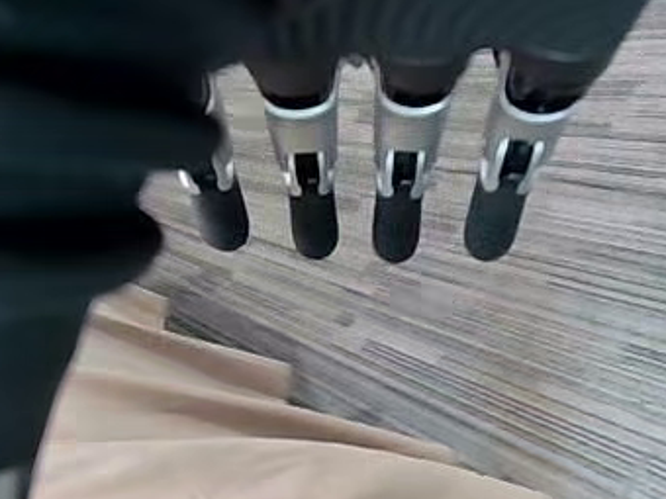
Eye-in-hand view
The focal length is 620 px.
Taking depth into account, what's the distance between the surface at (179,136) and the surface at (126,210) in inches?
0.4 in.
The surface at (584,417) or the surface at (126,210): which one is nearer the camera?
The surface at (126,210).
Estimate the camera's range to the surface at (77,323). (Unit: inches)
2.7 in.
How far is the surface at (106,175) from where the picture was taken in inches?
2.4 in.
What's the range from the camera to the surface at (441,343) in inches?
29.7 in.
Could you estimate how far the surface at (179,136) is from the camera in inches?
2.5 in.
